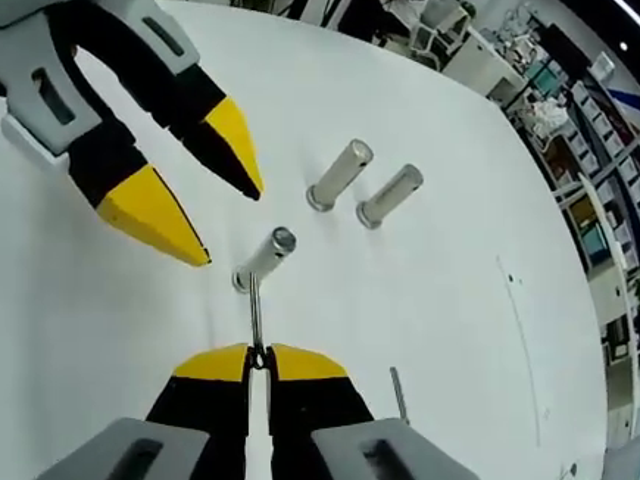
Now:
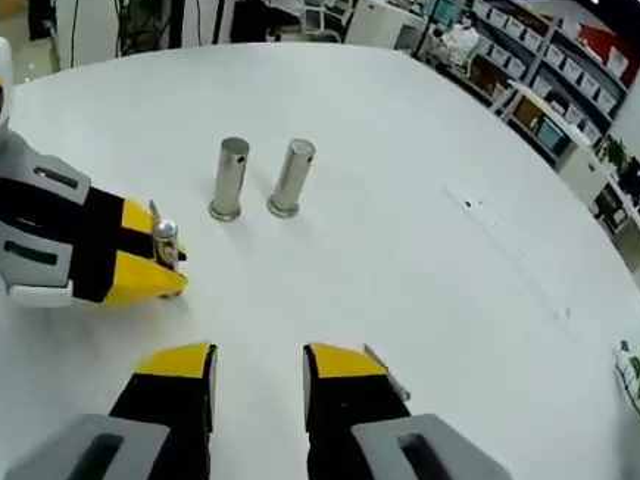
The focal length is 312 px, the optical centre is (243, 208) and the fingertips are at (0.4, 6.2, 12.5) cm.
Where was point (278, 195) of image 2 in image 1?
[372, 205]
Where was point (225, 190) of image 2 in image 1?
[331, 183]
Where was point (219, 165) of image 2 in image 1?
[338, 159]
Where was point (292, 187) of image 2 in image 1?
[386, 204]
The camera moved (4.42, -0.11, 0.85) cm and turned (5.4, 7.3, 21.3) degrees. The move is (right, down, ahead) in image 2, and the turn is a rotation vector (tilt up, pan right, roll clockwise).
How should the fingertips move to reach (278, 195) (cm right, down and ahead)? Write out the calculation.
Match in image 1: (372, 205)
Lens distortion: too large to triangulate
Estimated depth ≈ 24.7 cm
Right of the camera = (x − centre x) × depth / focal length = (278 − 243) × 24.7 / 312 = 2.8 cm
Down from the camera = (y − centre y) × depth / focal length = (195 − 208) × 24.7 / 312 = -1.0 cm
From the fingertips = (right, down, depth) − fingertips = (2.8, -1.0, 24.7) − (0.4, 6.2, 12.5) = (2.4, -7.2, 12.2) cm
Between the fingers? no
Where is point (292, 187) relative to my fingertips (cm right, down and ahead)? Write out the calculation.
Match in image 1: (386, 204)
Lens distortion: too large to triangulate
Estimated depth ≈ 23.6 cm
Right of the camera = (x − centre x) × depth / focal length = (292 − 243) × 23.6 / 312 = 3.7 cm
Down from the camera = (y − centre y) × depth / focal length = (187 − 208) × 23.6 / 312 = -1.6 cm
From the fingertips = (right, down, depth) − fingertips = (3.7, -1.6, 23.6) − (0.4, 6.2, 12.5) = (3.3, -7.8, 11.1) cm
Between the fingers? no
